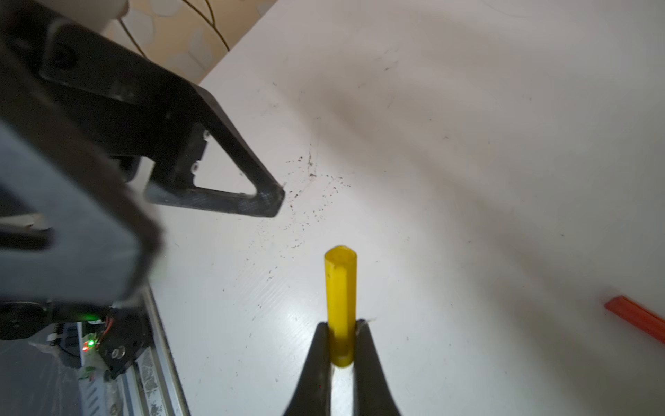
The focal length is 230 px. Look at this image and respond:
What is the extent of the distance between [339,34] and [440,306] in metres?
0.38

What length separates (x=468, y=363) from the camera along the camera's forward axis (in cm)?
18.7

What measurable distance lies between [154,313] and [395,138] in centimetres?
37.6

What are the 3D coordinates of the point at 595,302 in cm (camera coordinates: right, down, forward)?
(19.1, 7.1, 17.4)

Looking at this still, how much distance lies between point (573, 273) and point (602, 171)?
89 mm

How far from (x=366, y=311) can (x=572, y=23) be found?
36.2cm

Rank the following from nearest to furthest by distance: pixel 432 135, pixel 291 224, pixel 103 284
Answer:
pixel 103 284, pixel 432 135, pixel 291 224

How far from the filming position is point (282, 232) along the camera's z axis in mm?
284

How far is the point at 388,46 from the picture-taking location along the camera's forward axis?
0.33 meters

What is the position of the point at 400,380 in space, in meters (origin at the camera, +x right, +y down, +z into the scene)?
(0.051, 0.142, 0.198)

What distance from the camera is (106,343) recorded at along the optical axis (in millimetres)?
296

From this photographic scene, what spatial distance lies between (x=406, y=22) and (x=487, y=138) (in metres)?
0.21

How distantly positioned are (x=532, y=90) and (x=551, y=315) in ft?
0.67

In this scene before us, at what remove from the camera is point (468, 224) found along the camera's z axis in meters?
0.22

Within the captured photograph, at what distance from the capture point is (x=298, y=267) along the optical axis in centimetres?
26.2

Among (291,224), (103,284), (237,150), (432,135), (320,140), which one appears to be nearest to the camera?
(103,284)

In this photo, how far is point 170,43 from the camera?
456 mm

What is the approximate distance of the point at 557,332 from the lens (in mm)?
176

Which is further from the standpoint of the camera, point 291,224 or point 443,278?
point 291,224

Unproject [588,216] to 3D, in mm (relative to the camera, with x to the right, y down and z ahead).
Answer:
(206, 11, 192)

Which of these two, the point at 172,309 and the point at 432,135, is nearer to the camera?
the point at 432,135

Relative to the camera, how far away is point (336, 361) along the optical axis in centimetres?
8.6
